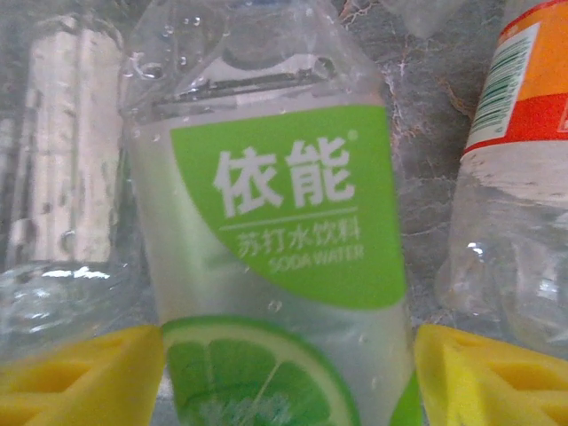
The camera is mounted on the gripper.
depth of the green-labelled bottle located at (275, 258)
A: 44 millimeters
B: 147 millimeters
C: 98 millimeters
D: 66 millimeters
D
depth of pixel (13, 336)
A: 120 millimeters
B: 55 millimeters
A
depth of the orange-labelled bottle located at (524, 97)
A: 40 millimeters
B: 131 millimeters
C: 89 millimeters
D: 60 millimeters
C
